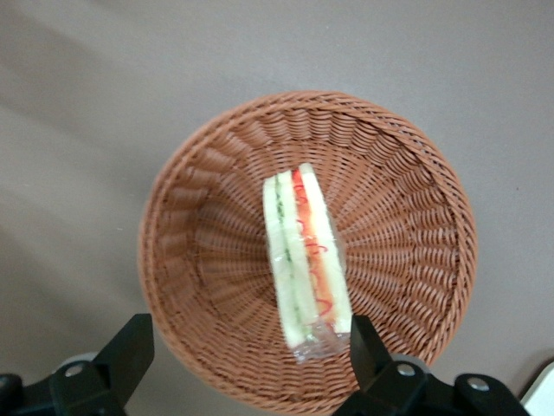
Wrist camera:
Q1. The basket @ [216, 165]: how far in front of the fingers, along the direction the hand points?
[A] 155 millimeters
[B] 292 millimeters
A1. [A]

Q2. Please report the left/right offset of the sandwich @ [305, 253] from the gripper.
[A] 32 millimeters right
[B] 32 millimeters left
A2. [A]

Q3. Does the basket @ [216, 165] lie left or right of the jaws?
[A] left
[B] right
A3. [A]

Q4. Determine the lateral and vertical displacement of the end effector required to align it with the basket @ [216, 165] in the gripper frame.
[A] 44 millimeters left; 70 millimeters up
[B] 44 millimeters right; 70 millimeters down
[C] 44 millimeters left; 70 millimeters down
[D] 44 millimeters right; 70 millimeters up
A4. [A]

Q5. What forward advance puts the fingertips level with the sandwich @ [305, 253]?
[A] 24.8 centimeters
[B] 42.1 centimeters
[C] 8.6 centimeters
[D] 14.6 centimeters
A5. [C]

